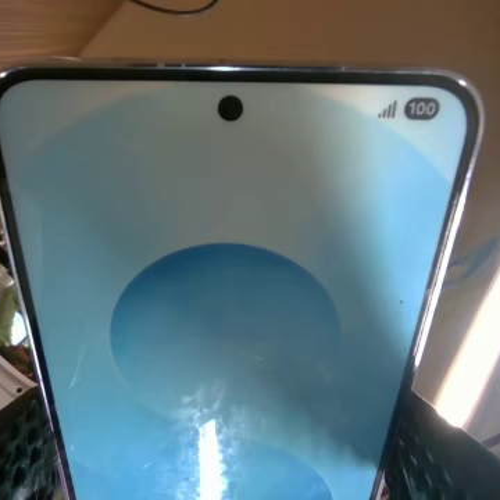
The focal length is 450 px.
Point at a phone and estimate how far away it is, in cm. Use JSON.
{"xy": [232, 196], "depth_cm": 7.2}
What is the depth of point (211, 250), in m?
0.075
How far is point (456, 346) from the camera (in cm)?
204.7
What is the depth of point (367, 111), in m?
0.066
